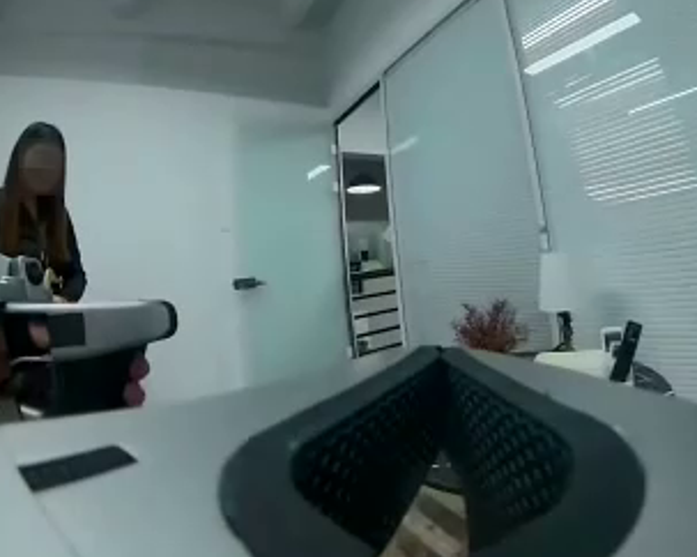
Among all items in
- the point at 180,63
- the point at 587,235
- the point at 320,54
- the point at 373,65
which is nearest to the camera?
the point at 587,235

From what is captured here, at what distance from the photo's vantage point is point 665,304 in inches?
31.08

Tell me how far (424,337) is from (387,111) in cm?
141.5

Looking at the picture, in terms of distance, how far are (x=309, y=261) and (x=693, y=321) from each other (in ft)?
8.443

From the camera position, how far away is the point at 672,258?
2.436 ft

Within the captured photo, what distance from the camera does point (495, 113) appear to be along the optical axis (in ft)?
4.127

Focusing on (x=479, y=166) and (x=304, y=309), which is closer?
(x=479, y=166)

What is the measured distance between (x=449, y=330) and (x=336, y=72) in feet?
7.715

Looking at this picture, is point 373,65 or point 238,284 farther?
point 238,284

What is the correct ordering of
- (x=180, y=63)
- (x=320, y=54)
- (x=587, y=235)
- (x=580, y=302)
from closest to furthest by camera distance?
(x=580, y=302)
(x=587, y=235)
(x=180, y=63)
(x=320, y=54)

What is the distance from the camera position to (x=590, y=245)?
0.992m

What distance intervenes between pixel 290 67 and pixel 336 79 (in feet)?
1.521

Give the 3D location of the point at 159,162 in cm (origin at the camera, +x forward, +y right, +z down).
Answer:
(247.7, -144.8, -78.6)

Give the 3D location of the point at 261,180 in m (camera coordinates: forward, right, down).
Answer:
(2.756, -0.719, -0.750)

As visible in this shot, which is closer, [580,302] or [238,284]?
[580,302]

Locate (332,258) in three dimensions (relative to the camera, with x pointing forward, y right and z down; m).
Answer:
(2.995, -0.137, -0.160)

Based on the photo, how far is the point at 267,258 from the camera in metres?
2.800

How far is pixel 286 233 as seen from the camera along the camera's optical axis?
2847 millimetres

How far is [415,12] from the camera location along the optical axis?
1.642 m

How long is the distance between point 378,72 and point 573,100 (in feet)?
5.022

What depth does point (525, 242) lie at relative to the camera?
1.241 m

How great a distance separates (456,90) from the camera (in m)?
1.453

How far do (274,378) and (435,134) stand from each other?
2.190 m
